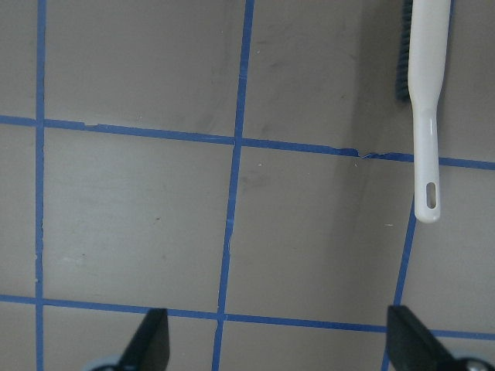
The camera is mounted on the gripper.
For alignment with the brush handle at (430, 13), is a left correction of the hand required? Nope.
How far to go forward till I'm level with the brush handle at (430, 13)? Roughly 23 cm.
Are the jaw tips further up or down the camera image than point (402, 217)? Down.
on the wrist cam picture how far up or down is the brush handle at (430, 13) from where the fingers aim Up: 22 cm.
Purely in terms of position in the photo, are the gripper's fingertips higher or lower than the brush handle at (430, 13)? Lower.
